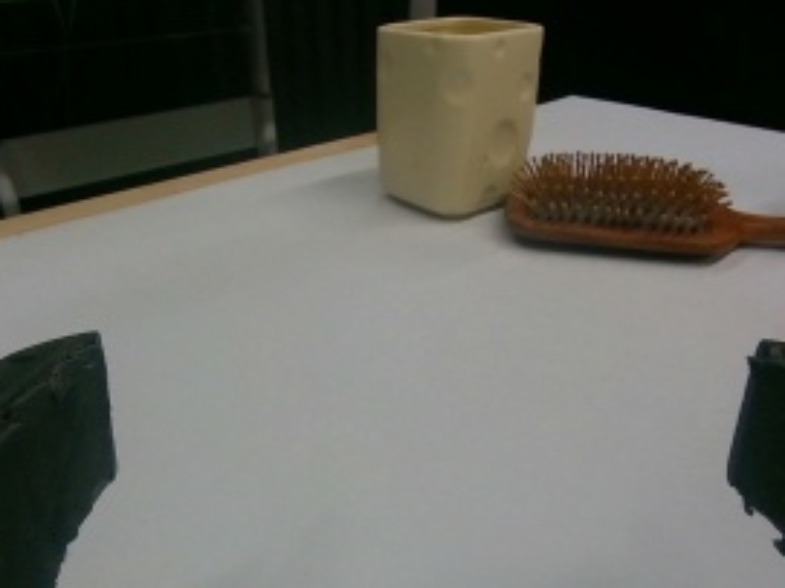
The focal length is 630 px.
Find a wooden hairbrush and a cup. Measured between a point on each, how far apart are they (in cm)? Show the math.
Wooden hairbrush: pixel (589, 198), depth: about 35.7 cm
Cup: pixel (459, 62), depth: about 35.6 cm
Difference in the image plane: about 10.7 cm
Depth difference = 35.7 - 35.6 = 0.1 cm
Straight-line distance = sqrt(difference in the image plane^2 + depth difference^2) = sqrt(10.7^2 + 0.1^2) = 10.7 cm
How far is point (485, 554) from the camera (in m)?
0.189
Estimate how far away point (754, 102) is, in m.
1.113
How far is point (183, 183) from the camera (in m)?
0.545
